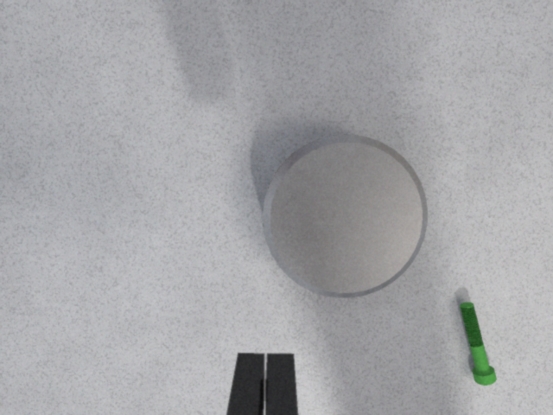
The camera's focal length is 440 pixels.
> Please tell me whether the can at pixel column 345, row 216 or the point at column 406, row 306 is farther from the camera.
The point at column 406, row 306.
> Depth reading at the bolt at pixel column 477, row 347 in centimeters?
25.4 cm.
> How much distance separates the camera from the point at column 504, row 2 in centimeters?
24.1 cm.
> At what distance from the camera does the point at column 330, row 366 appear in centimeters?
26.7 cm.
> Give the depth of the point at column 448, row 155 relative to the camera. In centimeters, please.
25.1 cm.
